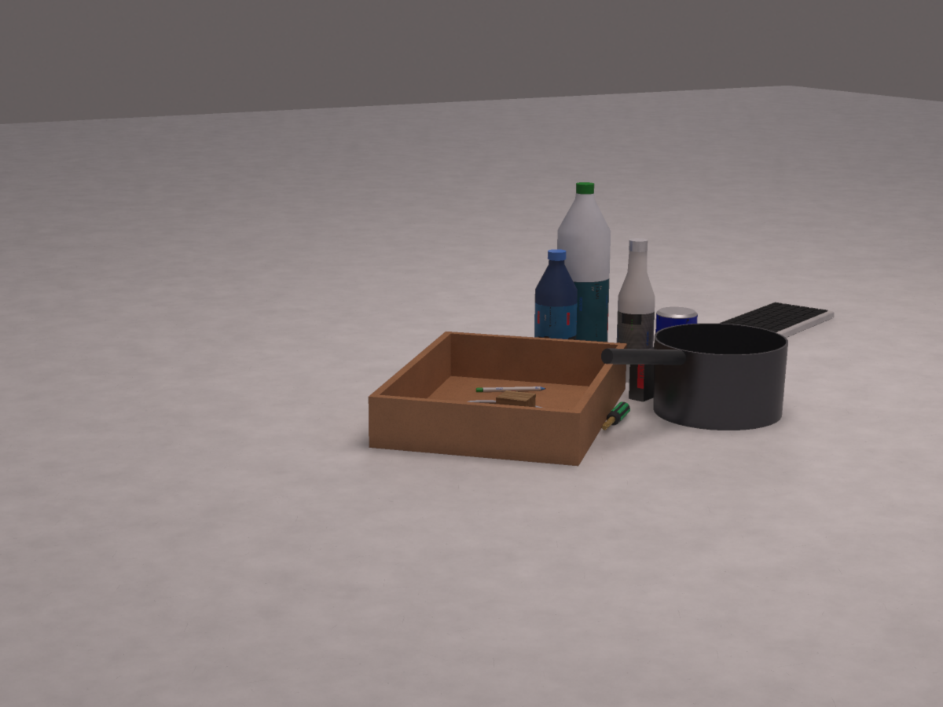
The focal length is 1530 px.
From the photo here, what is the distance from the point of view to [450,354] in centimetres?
250.3

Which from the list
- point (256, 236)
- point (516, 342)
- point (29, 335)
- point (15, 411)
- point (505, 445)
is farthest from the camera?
point (256, 236)

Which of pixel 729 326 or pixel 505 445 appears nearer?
pixel 505 445

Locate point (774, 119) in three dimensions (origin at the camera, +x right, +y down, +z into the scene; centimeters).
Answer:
(130.1, -100.4, 656.9)

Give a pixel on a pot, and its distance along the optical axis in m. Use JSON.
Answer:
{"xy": [713, 377], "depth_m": 2.221}

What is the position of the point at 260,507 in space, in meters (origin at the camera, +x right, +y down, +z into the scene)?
(-0.264, 0.193, 1.916)

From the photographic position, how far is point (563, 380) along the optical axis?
2.465m

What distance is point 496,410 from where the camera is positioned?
2.091 metres

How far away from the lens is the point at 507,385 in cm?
246.0

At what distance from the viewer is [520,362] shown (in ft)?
8.124

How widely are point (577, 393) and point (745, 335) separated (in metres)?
0.277

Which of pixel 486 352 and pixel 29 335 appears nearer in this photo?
pixel 486 352

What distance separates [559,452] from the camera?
2.082 metres

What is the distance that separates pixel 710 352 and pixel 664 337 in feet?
0.304

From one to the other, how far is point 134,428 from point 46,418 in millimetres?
150

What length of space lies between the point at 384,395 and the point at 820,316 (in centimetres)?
109.4

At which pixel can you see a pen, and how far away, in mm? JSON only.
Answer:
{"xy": [509, 388], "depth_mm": 2420}

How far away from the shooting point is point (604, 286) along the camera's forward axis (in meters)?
2.524

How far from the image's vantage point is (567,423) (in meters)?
2.069
